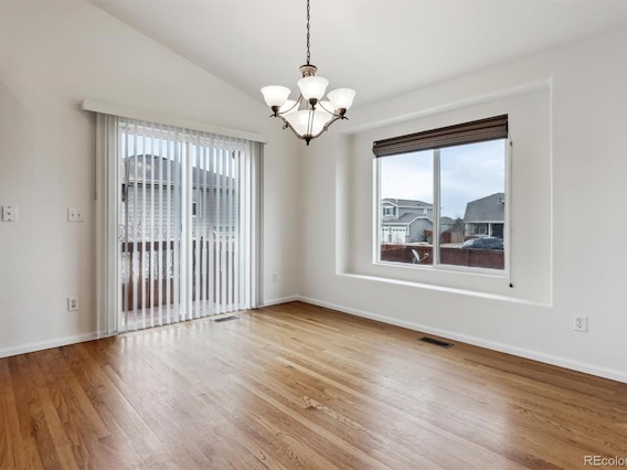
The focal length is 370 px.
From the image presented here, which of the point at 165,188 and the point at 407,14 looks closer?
the point at 407,14

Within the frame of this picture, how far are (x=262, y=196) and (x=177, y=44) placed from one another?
194 cm

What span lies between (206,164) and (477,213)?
9.78 feet

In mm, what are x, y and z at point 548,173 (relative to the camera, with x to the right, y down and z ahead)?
(2009, -526, 3202)

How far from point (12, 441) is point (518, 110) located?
4317 mm

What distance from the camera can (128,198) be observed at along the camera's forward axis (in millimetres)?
3611

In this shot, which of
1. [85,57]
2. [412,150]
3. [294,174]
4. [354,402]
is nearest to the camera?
[354,402]

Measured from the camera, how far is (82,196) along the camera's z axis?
3.38 m

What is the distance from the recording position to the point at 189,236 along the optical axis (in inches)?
160

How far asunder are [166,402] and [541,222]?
327cm

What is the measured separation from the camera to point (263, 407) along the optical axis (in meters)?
2.21

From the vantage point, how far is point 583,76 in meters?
2.83

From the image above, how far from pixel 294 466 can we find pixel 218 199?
320 cm

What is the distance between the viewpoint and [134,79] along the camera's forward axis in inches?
145

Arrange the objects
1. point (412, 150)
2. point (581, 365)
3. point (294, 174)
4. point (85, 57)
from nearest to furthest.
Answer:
point (581, 365), point (85, 57), point (412, 150), point (294, 174)

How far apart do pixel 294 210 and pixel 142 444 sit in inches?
146

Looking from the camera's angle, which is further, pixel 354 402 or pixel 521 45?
pixel 521 45

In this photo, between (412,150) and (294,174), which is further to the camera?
(294,174)

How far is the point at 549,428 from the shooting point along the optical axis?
6.66 ft

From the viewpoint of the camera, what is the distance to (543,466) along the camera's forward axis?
1721 millimetres

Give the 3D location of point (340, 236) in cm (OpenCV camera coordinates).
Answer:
(35, 2, 481)

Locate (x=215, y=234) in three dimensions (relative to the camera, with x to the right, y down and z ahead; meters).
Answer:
(-1.16, -0.01, 4.31)

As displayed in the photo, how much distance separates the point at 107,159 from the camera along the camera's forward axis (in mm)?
3451
